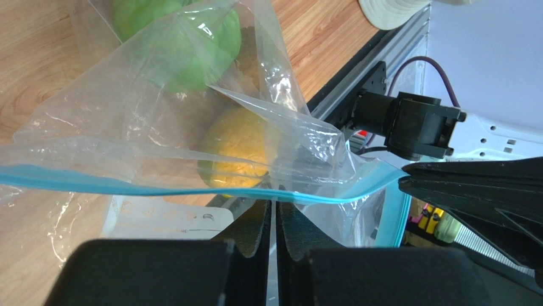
### How much lateral travel brings the tool tip in line with the bag near (180, 131)? Tell me briefly.
From here, 8.4 cm to the left.

### i need the depth for the bag near (180, 131)
Tell me briefly.
Looks like 24.1 cm.

